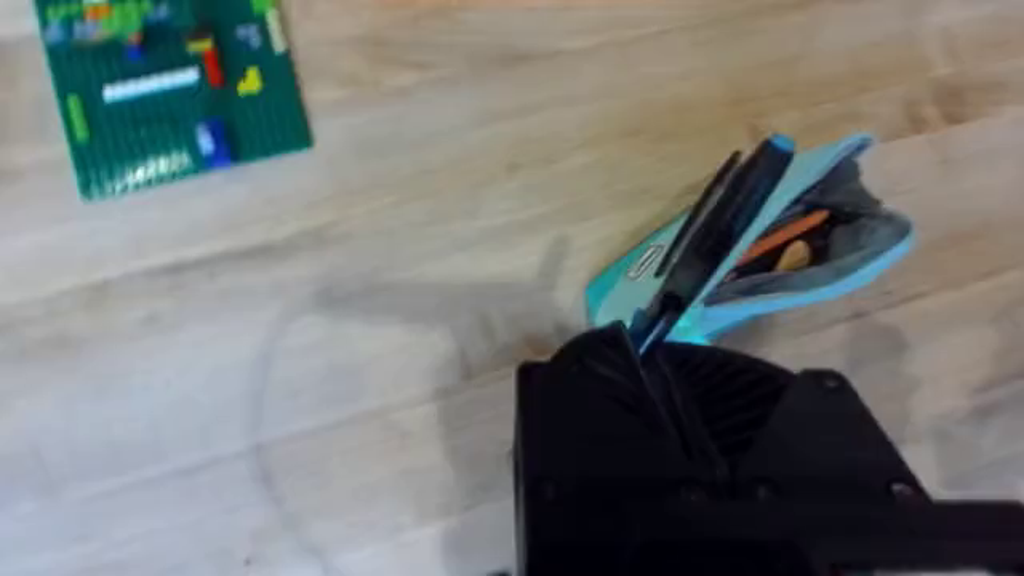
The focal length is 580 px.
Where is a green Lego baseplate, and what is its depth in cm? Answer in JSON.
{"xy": [176, 85], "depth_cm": 42.1}
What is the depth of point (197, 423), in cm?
40.9
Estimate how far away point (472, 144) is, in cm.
45.2
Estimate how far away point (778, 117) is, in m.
0.489
